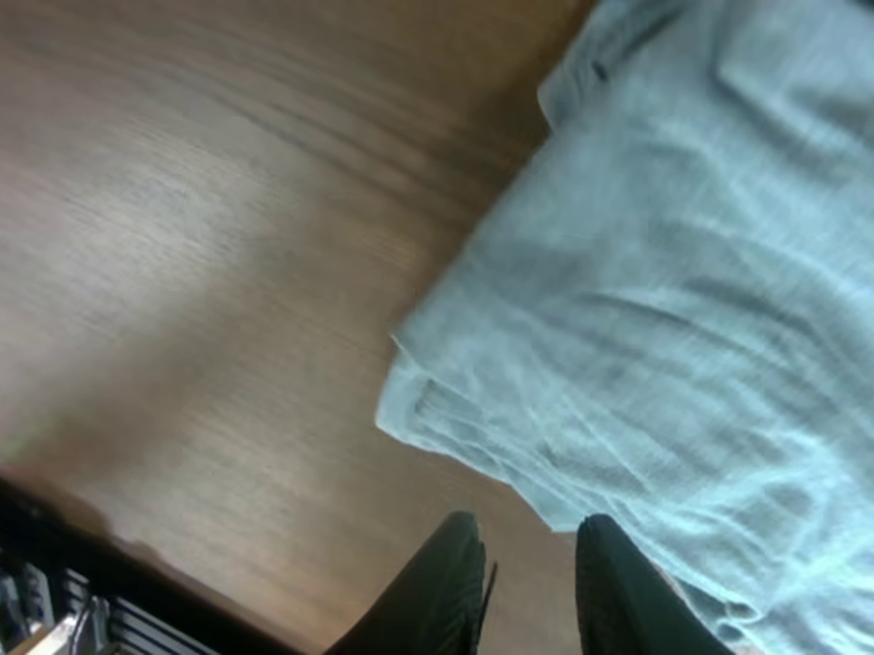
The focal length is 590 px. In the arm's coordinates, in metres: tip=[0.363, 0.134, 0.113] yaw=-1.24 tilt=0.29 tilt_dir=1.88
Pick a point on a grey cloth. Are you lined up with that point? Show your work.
Grey cloth: at (756, 344)
Where the gripper would land: (622, 311)
Error right in the image ≈ 0.040 m
Error up in the image ≈ -0.006 m
Image right, in the arm's axes = (cos(yaw), sin(yaw)) = (cos(-1.24), sin(-1.24)) = (0.325, -0.946)
Image up, in the arm's axes = (-sin(yaw), cos(yaw)) = (0.946, 0.325)
Move = error right * image right + error up * image up = 0.040 * (0.325, -0.946) + (-0.006) * (0.946, 0.325) = (0.007, -0.040) m
Target = tip + move = (0.363, 0.134) + (0.007, -0.040) = (0.370, 0.094) m
Distance to move = sqrt(0.007^2 + (-0.040)^2) = 0.041 m
Lined up (within 0.02 m)? 0.041 >= 0.02, so no
